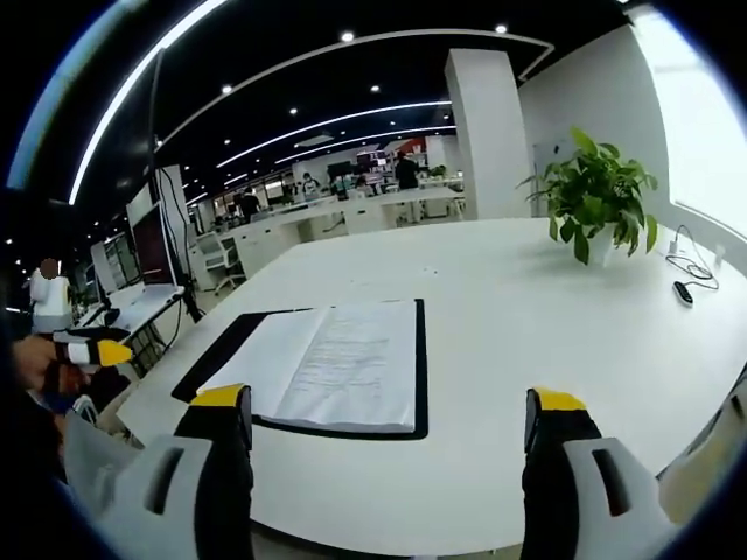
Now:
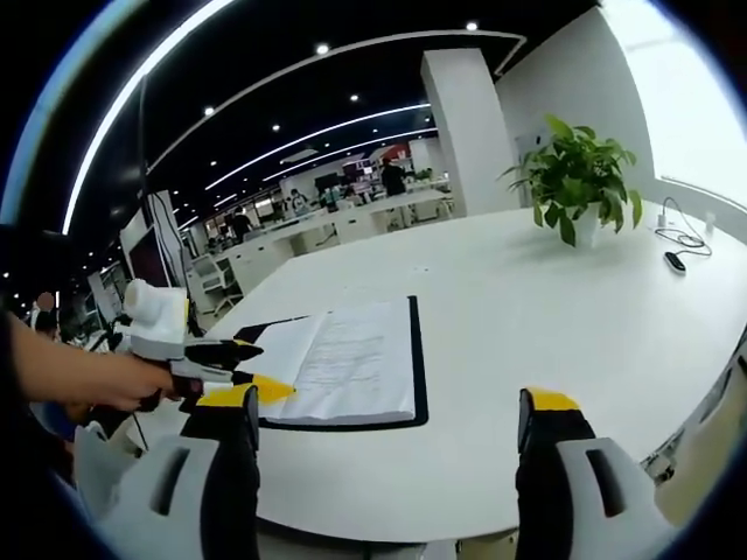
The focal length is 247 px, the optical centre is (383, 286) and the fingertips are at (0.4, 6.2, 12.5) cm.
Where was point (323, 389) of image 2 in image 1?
[322, 391]
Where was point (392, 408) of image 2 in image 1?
[393, 419]
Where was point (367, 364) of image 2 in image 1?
[369, 368]
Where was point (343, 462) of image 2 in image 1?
[341, 469]
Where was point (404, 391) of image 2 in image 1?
[405, 402]
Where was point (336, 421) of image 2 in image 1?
[334, 427]
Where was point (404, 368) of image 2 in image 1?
[407, 377]
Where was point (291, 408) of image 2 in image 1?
[287, 408]
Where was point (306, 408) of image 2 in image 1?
[303, 410]
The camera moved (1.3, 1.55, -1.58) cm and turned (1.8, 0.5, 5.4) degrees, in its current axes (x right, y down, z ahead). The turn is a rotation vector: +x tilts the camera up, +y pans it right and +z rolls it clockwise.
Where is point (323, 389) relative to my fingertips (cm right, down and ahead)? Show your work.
In image 1: (322, 391)
Lens distortion: too large to triangulate
Depth by eye ≈ 32.2 cm
Right of the camera ≈ -8.5 cm
Down from the camera ≈ 14.6 cm
From the fingertips = (right, down, depth) - fingertips = (-8.5, 14.6, 32.2) - (0.4, 6.2, 12.5) = (-8.9, 8.4, 19.7) cm
Between the fingers? no
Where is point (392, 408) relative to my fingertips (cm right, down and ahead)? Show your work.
In image 1: (393, 419)
Lens distortion: too large to triangulate
Depth by eye ≈ 26.3 cm
Right of the camera ≈ 1.0 cm
Down from the camera ≈ 14.3 cm
From the fingertips = (right, down, depth) - fingertips = (1.0, 14.3, 26.3) - (0.4, 6.2, 12.5) = (0.6, 8.1, 13.8) cm
Between the fingers? no
